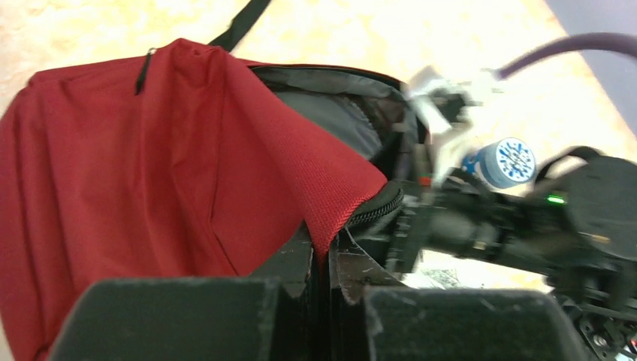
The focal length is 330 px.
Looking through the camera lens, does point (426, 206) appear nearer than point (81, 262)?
Yes

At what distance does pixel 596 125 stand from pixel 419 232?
572mm

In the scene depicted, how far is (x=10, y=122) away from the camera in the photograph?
31.2cm

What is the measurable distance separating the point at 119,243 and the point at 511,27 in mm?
683

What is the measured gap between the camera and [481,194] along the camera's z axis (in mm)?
238

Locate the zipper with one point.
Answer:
(371,214)

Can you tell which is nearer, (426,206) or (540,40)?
(426,206)

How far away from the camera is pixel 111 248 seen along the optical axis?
0.979 feet

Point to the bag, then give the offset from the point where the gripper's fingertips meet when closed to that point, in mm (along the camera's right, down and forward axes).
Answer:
(150, 166), offset (-168, -33, 165)

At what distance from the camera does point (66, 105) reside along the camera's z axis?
0.327 meters

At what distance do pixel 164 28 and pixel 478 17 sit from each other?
1.658 ft

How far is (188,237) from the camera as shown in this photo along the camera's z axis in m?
0.314

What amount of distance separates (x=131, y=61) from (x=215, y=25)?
13.2 cm

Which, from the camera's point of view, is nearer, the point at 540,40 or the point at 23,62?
the point at 23,62

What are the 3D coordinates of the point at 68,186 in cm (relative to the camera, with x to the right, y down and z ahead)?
(-24.2, 0.5, 30.5)

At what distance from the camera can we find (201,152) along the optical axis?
0.319 m

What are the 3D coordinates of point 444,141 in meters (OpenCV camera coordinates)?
(0.080, -0.026, 0.216)

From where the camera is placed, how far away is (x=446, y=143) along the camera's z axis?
215 mm

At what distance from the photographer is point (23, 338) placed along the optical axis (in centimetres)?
27.7
